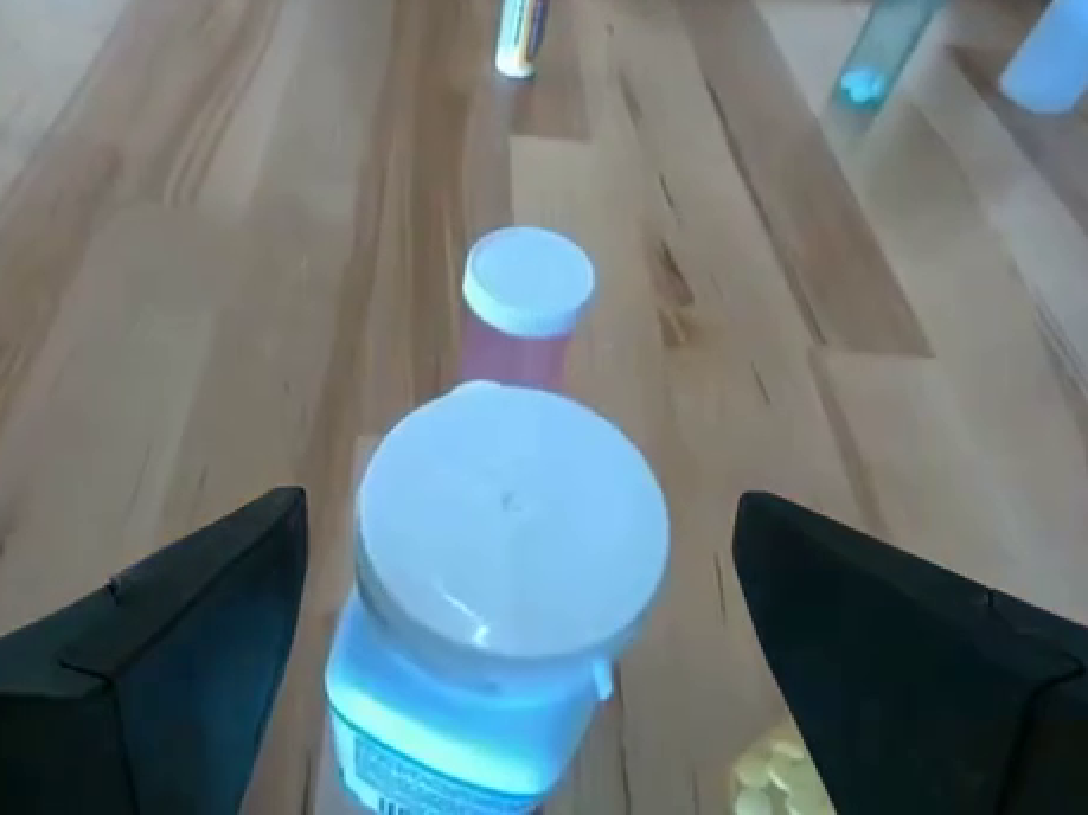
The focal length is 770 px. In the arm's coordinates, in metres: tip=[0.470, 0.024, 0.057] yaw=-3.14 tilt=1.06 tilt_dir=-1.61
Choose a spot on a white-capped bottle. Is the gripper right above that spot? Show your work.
White-capped bottle: pixel (498, 591)
Spot straight below the gripper: (538, 528)
Error right in the image ≈ -0.009 m
Error up in the image ≈ -0.020 m
Image right, in the arm's axes = (cos(yaw), sin(yaw)) = (cos(-3.14), sin(-3.14)) = (-1.000, -0.002)
Image up, in the arm's axes = (-sin(yaw), cos(yaw)) = (0.002, -1.000)
Move = error right × image right + error up × image up = -0.009 × (-1.000, -0.002) + (-0.020) × (0.002, -1.000) = (0.009, 0.020) m
Target = tip + move = (0.470, 0.024) + (0.009, 0.020) = (0.479, 0.044) m
Length of the move = √(0.009² + 0.020²) = 0.022 m
Lined up (within 0.02 m)? 0.022 ≥ 0.02, so no
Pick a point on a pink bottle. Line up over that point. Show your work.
Pink bottle: pixel (525, 306)
Spot straight below the gripper: (538, 528)
Error right in the image ≈ 0.001 m
Error up in the image ≈ 0.054 m
Image right, in the arm's axes = (cos(yaw), sin(yaw)) = (cos(-3.14), sin(-3.14)) = (-1.000, -0.002)
Image up, in the arm's axes = (-sin(yaw), cos(yaw)) = (0.002, -1.000)
Move = error right × image right + error up × image up = 0.001 × (-1.000, -0.002) + 0.054 × (0.002, -1.000) = (-0.001, -0.054) m
Target = tip + move = (0.470, 0.024) + (-0.001, -0.054) = (0.469, -0.030) m
Length of the move = √((-0.001)² + (-0.054)²) = 0.054 m
Already lined up (within 0.02 m)? 0.054 ≥ 0.02, so no
